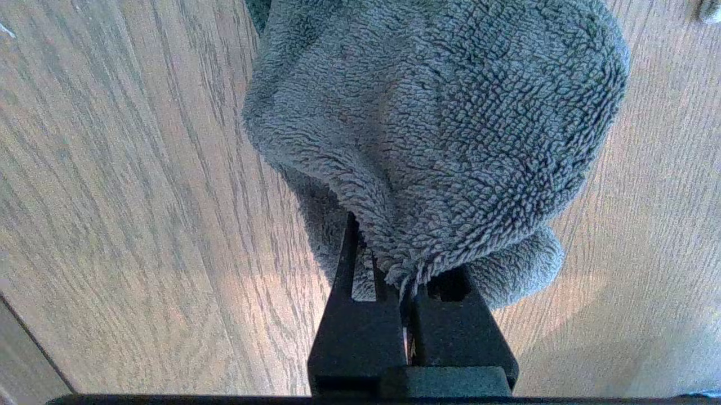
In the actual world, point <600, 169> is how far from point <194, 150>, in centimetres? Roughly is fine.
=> 24cm
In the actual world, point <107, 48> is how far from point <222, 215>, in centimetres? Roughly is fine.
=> 9cm
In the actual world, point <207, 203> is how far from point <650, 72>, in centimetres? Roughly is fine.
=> 25cm
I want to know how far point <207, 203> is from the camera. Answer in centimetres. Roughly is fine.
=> 20cm
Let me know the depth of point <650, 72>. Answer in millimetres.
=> 199mm
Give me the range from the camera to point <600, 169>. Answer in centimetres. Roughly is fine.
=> 23cm
